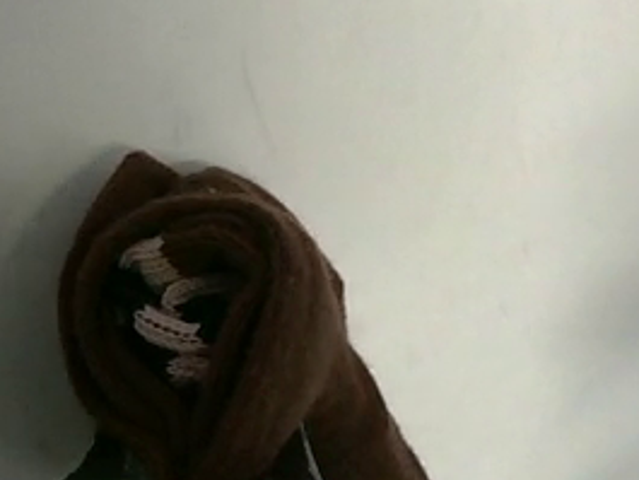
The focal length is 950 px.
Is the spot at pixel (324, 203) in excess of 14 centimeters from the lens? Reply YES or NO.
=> YES
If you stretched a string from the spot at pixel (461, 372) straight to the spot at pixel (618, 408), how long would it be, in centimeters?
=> Around 11.0 centimeters
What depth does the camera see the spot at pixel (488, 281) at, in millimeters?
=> Around 246 millimeters
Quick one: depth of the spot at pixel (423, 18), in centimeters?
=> Around 19.9 centimeters
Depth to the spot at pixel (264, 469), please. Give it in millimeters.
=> Around 109 millimeters
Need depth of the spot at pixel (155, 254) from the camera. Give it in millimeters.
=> Around 121 millimeters
